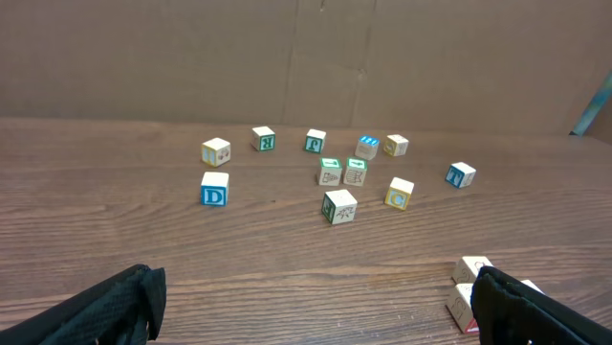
Input: Is 200 mm more than the distance from the fingertips to the block at (338,209)?
A. No
B. Yes
Output: A
